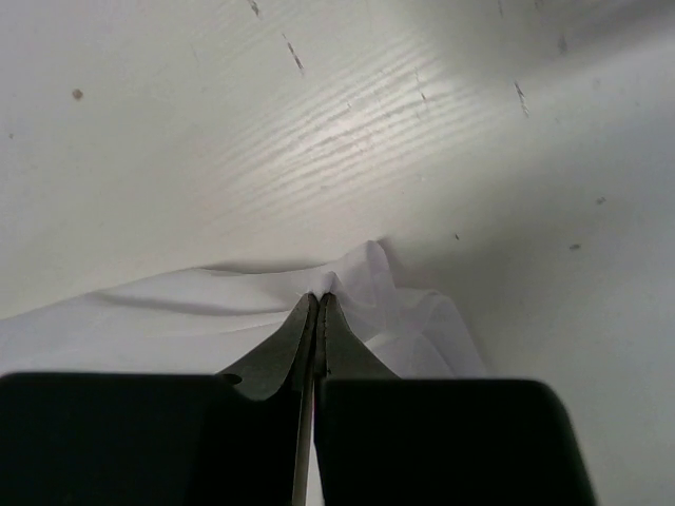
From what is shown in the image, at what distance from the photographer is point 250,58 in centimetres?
19.7

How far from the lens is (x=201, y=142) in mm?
213

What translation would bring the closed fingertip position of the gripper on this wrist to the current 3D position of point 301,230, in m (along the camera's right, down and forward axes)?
(-0.012, -0.031, 0.062)

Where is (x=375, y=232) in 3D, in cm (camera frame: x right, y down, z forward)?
(1.9, -1.3, 20.2)

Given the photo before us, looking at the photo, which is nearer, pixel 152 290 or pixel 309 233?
pixel 309 233

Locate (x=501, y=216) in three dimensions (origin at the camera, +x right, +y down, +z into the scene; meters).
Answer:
(0.074, -0.019, 0.187)

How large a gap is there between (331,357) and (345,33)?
156 millimetres

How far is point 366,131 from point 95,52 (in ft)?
0.498

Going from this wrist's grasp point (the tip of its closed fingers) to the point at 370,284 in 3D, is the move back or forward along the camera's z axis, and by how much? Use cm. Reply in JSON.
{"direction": "forward", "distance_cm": 5.5}

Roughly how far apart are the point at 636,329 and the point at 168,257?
9.41 inches

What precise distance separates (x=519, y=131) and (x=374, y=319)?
108 millimetres

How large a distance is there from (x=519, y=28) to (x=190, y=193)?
174 millimetres

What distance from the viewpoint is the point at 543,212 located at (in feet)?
0.598

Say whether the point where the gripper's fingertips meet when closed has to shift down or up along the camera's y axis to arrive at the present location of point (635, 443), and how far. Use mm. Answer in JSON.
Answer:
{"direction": "down", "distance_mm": 72}

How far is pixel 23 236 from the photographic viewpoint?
0.256m

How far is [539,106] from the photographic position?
17.3 centimetres

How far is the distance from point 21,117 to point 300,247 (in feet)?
0.596

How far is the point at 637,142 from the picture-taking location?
168 mm

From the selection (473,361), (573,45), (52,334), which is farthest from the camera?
(52,334)

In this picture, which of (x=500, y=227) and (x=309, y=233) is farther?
(x=309, y=233)

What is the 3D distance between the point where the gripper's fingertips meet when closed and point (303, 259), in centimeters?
6.9

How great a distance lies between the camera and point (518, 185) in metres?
0.182

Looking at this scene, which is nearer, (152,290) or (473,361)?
(473,361)

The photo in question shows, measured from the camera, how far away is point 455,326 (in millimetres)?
203

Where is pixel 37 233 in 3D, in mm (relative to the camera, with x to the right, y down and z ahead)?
(-186, -16, 253)

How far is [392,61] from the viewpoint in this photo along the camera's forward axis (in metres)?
0.183

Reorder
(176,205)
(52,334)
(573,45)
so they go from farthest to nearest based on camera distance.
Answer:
(52,334) → (176,205) → (573,45)
